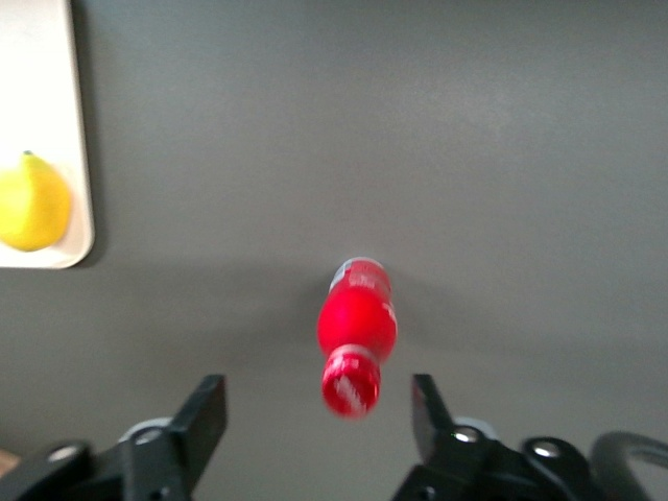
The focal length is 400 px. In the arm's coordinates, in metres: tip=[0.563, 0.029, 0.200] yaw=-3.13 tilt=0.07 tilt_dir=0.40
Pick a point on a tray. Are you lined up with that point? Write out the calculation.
Tray: pixel (42, 104)
Spot straight below the gripper: (330, 325)
Error right in the image ≈ -0.263 m
Error up in the image ≈ 0.154 m
Image right, in the arm's axes = (cos(yaw), sin(yaw)) = (cos(-3.13), sin(-3.13)) = (-1.000, -0.012)
Image up, in the arm's axes = (-sin(yaw), cos(yaw)) = (0.012, -1.000)
Move = error right × image right + error up × image up = -0.263 × (-1.000, -0.012) + 0.154 × (0.012, -1.000) = (0.265, -0.151) m
New position = tip + move = (0.563, 0.029) + (0.265, -0.151) = (0.828, -0.122) m
Distance to move = √(0.265² + (-0.151)²) = 0.305 m
Lined up (within 0.02 m)? 0.305 ≥ 0.02, so no
